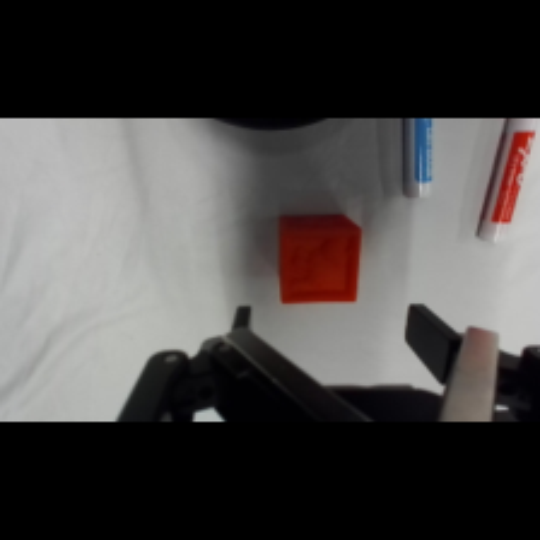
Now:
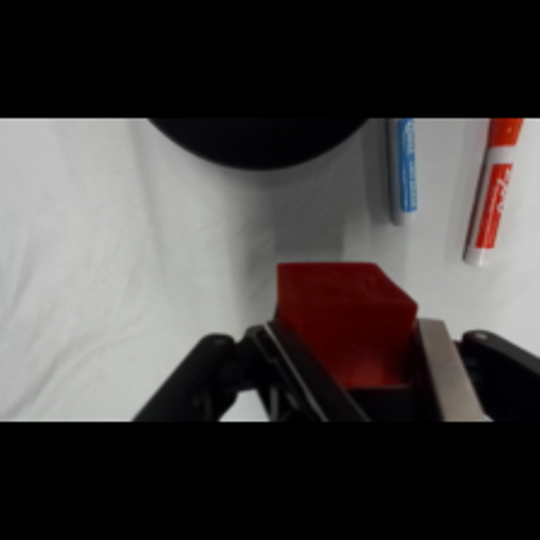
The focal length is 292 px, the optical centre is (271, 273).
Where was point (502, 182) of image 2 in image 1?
[523, 151]
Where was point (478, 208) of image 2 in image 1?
[496, 180]
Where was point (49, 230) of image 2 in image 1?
[40, 198]
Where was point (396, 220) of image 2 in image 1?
[409, 192]
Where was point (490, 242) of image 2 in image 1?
[507, 216]
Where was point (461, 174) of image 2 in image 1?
[480, 143]
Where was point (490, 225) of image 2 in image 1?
[508, 198]
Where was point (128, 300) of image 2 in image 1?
[126, 275]
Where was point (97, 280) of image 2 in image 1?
[92, 254]
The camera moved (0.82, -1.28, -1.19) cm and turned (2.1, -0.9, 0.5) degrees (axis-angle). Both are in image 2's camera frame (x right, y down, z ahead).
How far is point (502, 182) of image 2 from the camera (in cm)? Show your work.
Same point in image 1: (523, 151)
Lens distortion: small
With the camera's turn undone = (523, 151) rotated by (-2.1, 0.9, -0.5) degrees = (526, 160)
Disparity in x = 526 - 502 = 24 px
Pixels from centre = 526 - 271 = 255 px
Depth = (focal length * move right - pixels from centre * move ahead) / disparity = (292 * 0.82 - 255 * (-1.19)) / 24 = (239.44 - (-303.45)) / 24 = 542.89 / 24 = 22.6 cm
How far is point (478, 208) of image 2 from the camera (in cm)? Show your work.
Same point in image 1: (496, 180)
Lens distortion: small
With the camera's turn undone = (496, 180) rotated by (-2.1, 0.9, -0.5) degrees = (500, 189)
Disparity in x = 500 - 478 = 22 px
Pixels from centre = 500 - 271 = 229 px
Depth = (focal length * move right - pixels from centre * move ahead) / disparity = (292 * 0.82 - 229 * (-1.19)) / 22 = (239.44 - (-272.51)) / 22 = 511.95 / 22 = 23.3 cm
